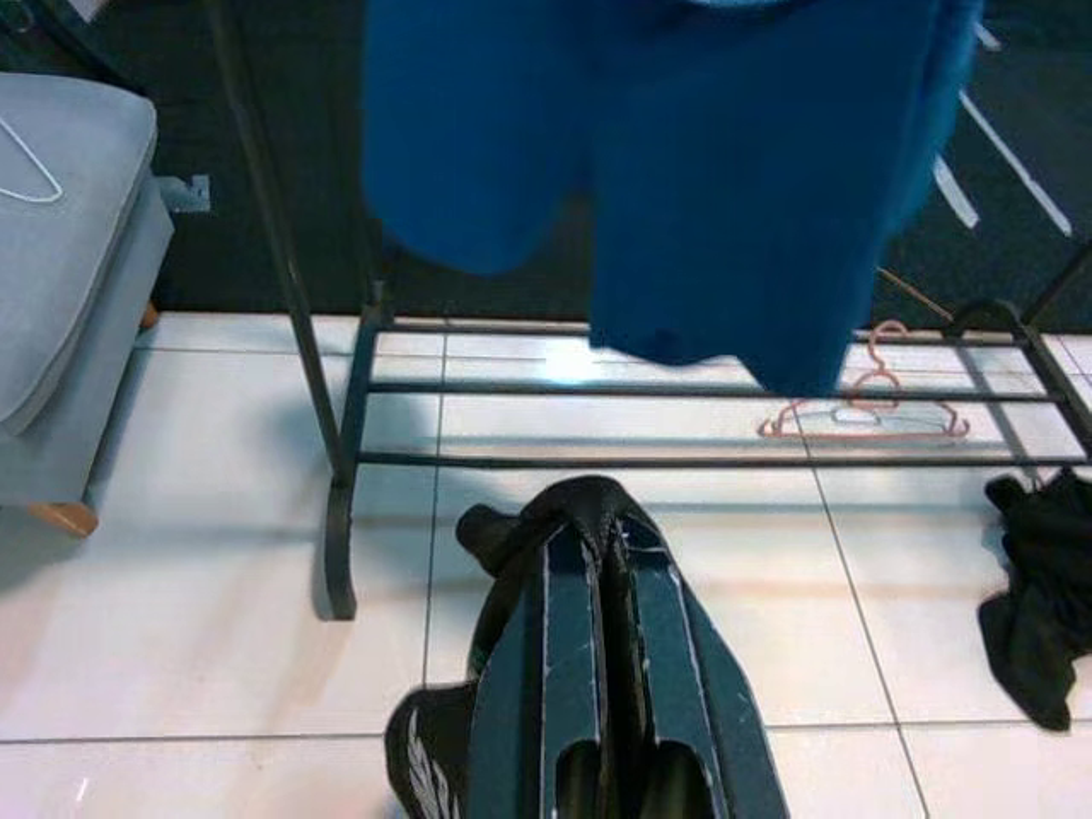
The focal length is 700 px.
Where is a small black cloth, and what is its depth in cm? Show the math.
Pixel: (1036, 627)
Edges: (1035, 492), (1035, 720)
Size in the image = 720 - 492 = 228 px
Real size ≈ 29.1 cm
Depth = focal length * real size / size in the image = 700 * 29.1 / 228 = 89.3 cm
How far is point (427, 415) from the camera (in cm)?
101.4
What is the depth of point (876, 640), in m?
0.90
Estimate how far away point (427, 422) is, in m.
1.01
